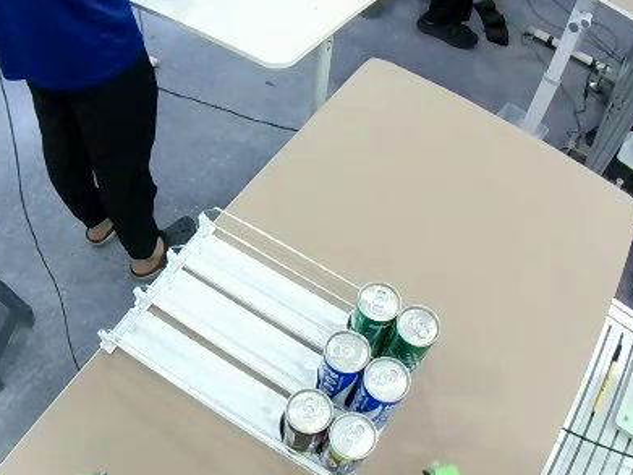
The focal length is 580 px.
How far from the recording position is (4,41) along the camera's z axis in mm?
995

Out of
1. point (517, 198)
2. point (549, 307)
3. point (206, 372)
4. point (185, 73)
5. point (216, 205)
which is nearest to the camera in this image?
point (206, 372)

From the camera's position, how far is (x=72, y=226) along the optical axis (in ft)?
6.310

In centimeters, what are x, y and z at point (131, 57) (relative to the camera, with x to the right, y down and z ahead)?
(-37.0, -37.8, 112.4)

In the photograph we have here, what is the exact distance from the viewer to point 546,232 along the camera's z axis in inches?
36.16

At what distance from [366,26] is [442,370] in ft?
7.043

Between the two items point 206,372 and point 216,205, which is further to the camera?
point 216,205

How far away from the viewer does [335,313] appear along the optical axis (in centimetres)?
80.1

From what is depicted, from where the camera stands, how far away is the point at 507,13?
277.9cm

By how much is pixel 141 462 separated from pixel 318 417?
0.819 feet

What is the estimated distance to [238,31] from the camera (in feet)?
3.557

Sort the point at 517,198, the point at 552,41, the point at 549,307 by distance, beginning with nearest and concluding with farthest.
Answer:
the point at 549,307 → the point at 517,198 → the point at 552,41

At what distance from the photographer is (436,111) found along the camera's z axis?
1.045m

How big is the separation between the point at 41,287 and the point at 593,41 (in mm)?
2801

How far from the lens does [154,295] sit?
79.5cm

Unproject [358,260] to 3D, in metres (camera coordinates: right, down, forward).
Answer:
(0.062, 0.032, 0.855)

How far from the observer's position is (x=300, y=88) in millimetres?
2258

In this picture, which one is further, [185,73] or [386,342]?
[185,73]

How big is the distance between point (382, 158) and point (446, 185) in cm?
11.4

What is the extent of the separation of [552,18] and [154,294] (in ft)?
9.184

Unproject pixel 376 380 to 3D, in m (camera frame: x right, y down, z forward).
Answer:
(0.065, 0.151, 0.607)

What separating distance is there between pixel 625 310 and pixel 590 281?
0.219 metres

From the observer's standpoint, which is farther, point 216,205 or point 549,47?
point 549,47
